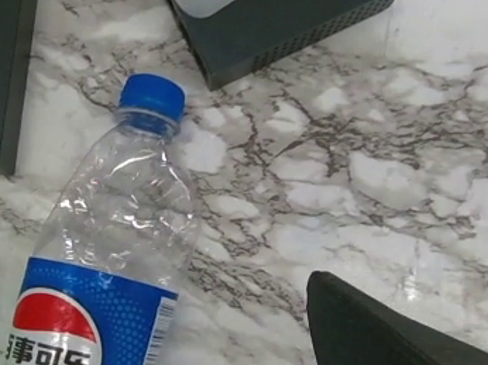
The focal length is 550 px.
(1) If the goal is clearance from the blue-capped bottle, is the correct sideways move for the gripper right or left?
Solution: right
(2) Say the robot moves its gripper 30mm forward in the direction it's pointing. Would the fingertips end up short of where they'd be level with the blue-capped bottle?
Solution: yep
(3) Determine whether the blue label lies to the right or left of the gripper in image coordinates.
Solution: left
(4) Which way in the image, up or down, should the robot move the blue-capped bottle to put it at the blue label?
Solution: down
